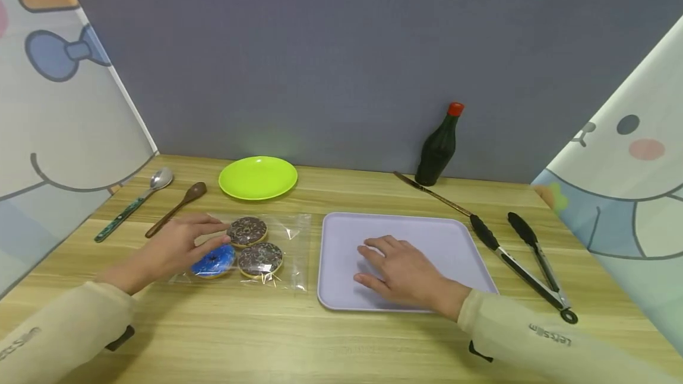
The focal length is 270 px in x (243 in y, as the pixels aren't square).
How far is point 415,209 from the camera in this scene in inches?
23.60

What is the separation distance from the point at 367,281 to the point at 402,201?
274 mm

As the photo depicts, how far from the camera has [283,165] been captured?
62.0 centimetres

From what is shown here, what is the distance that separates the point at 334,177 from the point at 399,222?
220 millimetres

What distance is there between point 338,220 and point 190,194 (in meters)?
0.32

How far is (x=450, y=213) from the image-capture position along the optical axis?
60.3 centimetres

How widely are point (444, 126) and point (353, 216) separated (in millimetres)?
300

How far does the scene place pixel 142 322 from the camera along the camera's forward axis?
386mm

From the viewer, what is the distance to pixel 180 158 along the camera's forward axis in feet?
2.28

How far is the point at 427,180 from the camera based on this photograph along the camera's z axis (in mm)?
676

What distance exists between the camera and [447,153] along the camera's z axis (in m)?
0.62

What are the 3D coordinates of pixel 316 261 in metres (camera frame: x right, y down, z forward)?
(-0.045, 0.136, 0.479)

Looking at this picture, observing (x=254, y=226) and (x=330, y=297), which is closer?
(x=330, y=297)

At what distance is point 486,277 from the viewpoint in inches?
18.68

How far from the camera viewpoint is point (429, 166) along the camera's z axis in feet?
2.11

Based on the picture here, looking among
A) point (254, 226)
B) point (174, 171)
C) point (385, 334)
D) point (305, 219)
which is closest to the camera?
point (385, 334)

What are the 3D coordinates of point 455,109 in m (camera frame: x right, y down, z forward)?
(0.241, -0.194, 0.554)

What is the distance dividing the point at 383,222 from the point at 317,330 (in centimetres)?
25.2

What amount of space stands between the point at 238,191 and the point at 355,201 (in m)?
0.25

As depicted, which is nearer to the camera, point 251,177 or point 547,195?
point 251,177

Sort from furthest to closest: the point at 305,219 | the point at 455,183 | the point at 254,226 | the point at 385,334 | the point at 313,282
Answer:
the point at 455,183 → the point at 305,219 → the point at 254,226 → the point at 313,282 → the point at 385,334

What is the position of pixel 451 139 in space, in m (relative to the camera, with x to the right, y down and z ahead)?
(0.249, -0.132, 0.600)

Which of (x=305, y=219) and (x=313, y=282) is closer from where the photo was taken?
(x=313, y=282)
